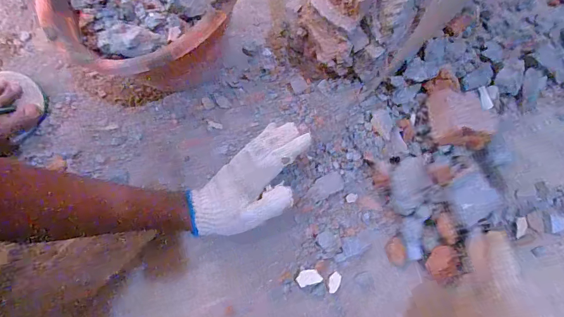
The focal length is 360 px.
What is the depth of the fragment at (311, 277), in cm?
49.0
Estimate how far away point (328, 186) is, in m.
0.52
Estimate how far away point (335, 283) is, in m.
0.49
